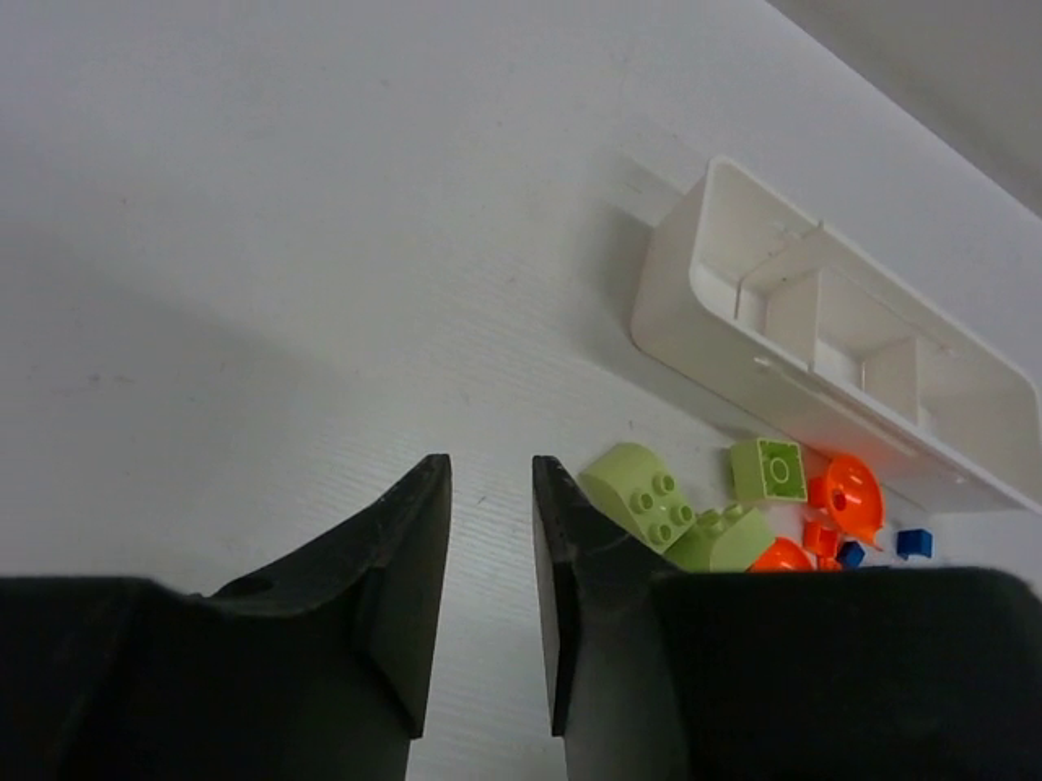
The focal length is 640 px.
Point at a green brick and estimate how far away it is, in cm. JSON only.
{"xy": [766, 464], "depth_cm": 32.8}
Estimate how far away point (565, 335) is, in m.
0.318
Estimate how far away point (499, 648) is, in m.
0.255
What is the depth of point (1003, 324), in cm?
54.3
